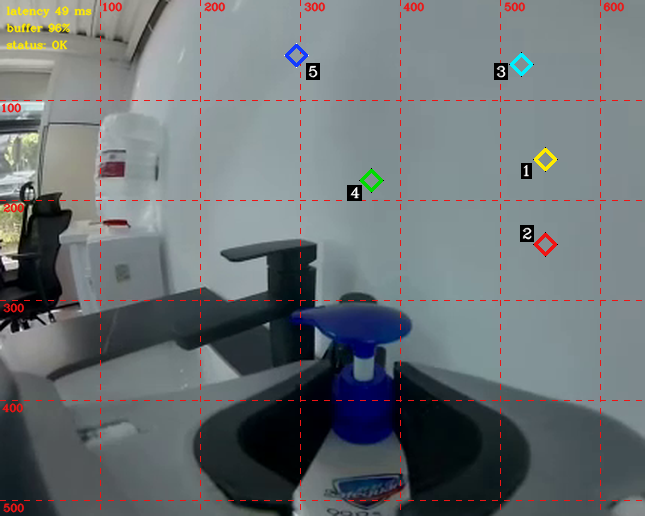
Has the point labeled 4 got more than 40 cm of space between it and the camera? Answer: no
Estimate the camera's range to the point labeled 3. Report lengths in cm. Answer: 11.7
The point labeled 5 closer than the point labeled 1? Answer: no
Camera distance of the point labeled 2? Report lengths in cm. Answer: 13.7
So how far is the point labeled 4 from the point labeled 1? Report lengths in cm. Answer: 17.4
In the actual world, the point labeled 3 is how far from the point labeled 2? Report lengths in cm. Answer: 17.1
